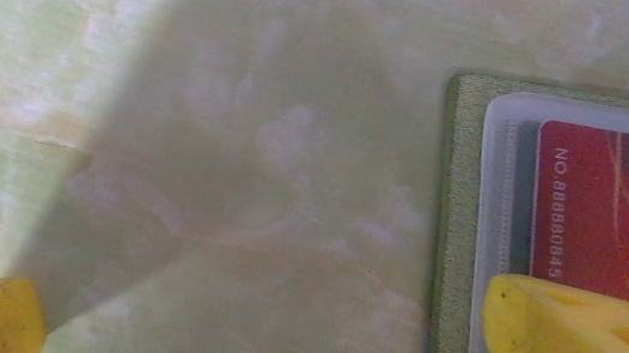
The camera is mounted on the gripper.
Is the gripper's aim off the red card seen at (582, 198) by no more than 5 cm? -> Nope.
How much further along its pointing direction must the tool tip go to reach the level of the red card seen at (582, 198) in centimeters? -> ~1.9 cm.
